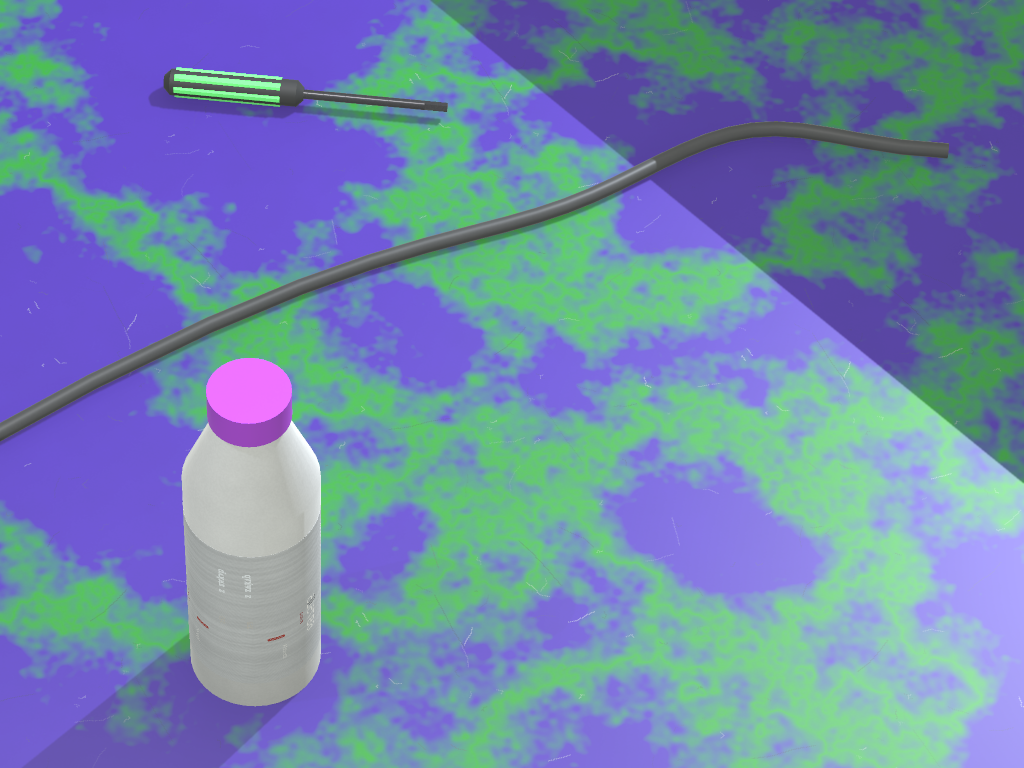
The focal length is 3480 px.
Depth estimate for the bottle @ (252,540), please. Use metres. Reply in plain English.
The depth of the bottle @ (252,540) is 1.24 m.

What distance is the screwdriver @ (269,90) from the camera at? Use metres. Reply in plain English.
The depth of the screwdriver @ (269,90) is 1.52 m.

What's the camera's distance to the spot at (449,237)? Use metres. Reply in plain English.
The distance between the lens and the spot at (449,237) is 1.47 m.

What depth does the camera see the spot at (1003,736) at? Use metres. Reply in plain English.
The distance from the camera to the spot at (1003,736) is 1.33 m.

What is the distance between the bottle @ (252,540) and the screwdriver @ (269,90), measured point to point? Use metres. Reply in plain English.
The distance separating the bottle @ (252,540) and the screwdriver @ (269,90) is roughly 0.33 m.

